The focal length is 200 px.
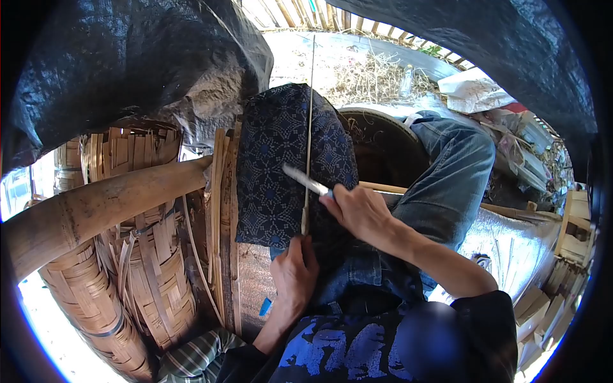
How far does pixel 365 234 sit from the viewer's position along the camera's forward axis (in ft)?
0.948

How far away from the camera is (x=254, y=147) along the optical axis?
35.7 cm

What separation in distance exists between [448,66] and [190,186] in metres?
1.300

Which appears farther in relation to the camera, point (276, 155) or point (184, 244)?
point (184, 244)

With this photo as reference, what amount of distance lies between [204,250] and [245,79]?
0.566 meters

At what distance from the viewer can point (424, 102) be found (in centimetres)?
86.2

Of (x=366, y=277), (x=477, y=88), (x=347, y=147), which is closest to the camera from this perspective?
(x=366, y=277)

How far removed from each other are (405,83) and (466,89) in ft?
1.130

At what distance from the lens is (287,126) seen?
355mm

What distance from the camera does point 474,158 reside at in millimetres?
311

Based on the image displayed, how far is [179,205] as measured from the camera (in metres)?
0.555

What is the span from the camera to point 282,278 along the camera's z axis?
0.275 metres

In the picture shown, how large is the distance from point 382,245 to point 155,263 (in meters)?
0.539

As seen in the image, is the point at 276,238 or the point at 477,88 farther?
the point at 477,88

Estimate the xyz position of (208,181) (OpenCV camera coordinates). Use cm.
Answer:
(-24.5, -0.7, 46.9)

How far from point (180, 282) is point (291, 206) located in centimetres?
49.5

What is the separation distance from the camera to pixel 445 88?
725 mm

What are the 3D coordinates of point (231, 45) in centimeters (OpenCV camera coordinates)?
(-16.2, -31.2, 34.3)

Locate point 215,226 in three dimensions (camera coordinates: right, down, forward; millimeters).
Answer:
(-251, 123, 516)

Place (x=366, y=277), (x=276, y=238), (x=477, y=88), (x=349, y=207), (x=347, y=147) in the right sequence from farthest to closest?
(x=477, y=88) → (x=347, y=147) → (x=276, y=238) → (x=349, y=207) → (x=366, y=277)

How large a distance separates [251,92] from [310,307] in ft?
1.862

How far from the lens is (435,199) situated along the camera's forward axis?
1.118ft

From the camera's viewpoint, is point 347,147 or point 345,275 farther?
point 347,147
